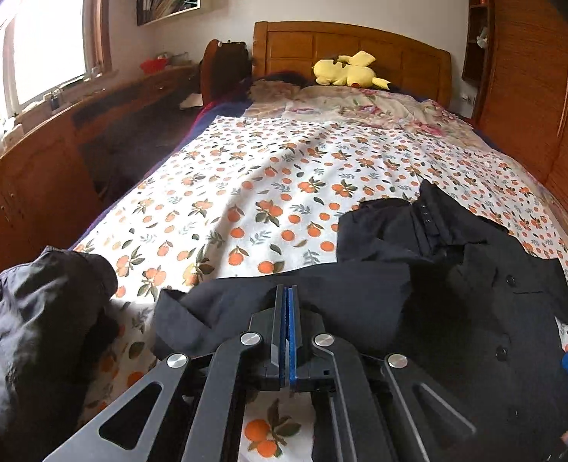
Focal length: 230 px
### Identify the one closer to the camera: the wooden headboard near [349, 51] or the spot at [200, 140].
the spot at [200, 140]

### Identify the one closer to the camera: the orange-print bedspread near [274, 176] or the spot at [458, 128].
the orange-print bedspread near [274, 176]

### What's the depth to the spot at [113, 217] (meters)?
0.394 meters

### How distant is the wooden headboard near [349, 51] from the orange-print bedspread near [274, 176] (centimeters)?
142.2 centimeters

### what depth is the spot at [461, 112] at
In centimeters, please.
131.2 centimeters

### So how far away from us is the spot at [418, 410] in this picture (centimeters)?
4.2 centimeters

